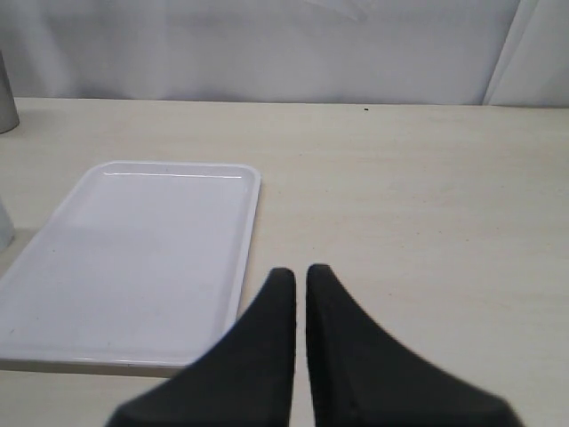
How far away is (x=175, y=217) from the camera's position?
1.408ft

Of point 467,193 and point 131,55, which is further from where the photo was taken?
point 131,55

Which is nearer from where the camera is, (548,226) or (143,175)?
(548,226)

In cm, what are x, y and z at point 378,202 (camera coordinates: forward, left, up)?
(45.1, -9.8, -0.7)

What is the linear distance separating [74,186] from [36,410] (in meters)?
0.242

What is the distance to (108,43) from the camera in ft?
2.131

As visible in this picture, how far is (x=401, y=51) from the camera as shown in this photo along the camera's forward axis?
24.68 inches

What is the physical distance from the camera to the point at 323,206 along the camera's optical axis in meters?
0.443

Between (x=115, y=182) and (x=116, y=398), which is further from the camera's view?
(x=115, y=182)

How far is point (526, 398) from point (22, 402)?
0.317 meters

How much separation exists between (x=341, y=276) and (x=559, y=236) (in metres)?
0.215

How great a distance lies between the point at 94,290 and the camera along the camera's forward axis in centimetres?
35.1

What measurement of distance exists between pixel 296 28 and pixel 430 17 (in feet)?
0.598

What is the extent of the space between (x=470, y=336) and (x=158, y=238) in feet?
0.886

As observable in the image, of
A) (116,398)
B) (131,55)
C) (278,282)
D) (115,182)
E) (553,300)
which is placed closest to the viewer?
(278,282)

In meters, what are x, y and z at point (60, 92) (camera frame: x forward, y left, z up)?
(0.701, 0.353, 0.162)

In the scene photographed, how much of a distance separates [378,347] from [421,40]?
2.033 ft

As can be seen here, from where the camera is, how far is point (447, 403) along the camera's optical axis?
2.14 inches

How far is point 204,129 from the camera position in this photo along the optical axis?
0.590m

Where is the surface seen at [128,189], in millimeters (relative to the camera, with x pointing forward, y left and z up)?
(467, 165, 6)

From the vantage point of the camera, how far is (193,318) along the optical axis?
32.9cm

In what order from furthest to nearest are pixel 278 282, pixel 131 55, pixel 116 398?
pixel 131 55
pixel 116 398
pixel 278 282

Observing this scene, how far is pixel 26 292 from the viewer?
1.143ft
